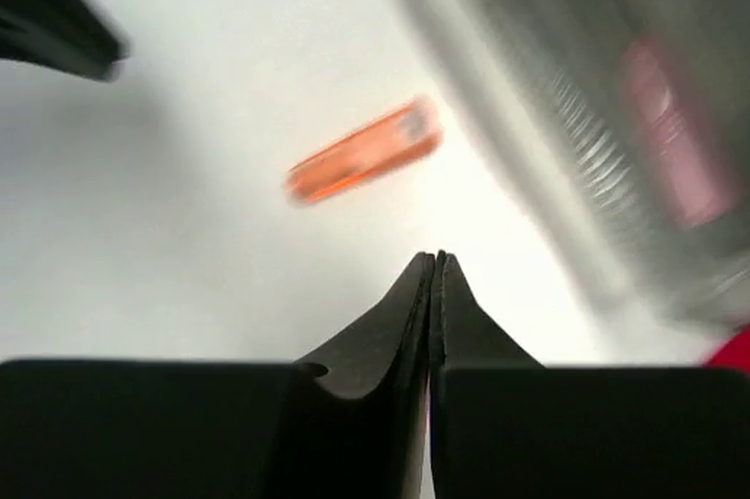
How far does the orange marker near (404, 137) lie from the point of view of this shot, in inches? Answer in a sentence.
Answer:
The distance between the lens and the orange marker near (404, 137) is 12.1 in.
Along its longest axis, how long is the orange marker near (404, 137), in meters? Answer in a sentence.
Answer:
The overall length of the orange marker near (404, 137) works out to 0.088 m.
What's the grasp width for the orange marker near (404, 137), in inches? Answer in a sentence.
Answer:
Side to side, the width of the orange marker near (404, 137) is about 1.0 in.
